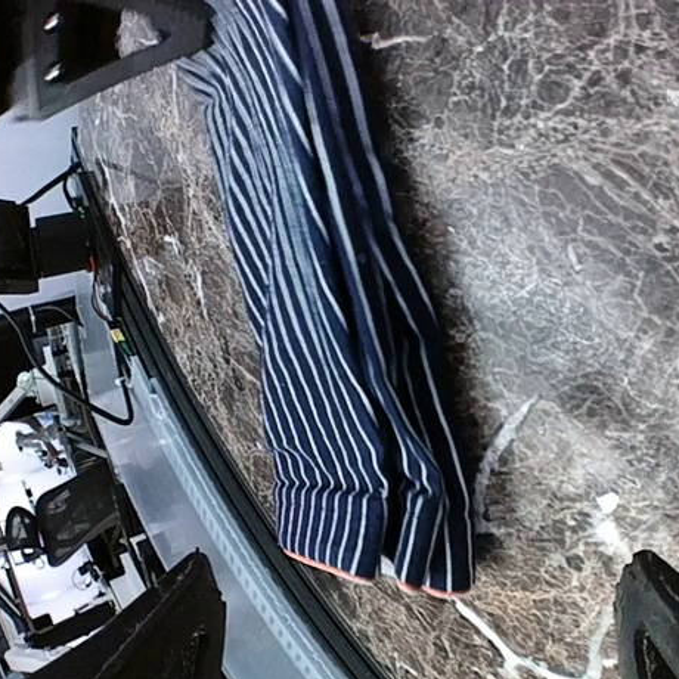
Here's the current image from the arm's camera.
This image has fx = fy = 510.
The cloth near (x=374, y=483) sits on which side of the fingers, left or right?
left
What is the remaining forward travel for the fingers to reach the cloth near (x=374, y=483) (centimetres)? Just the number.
5.5
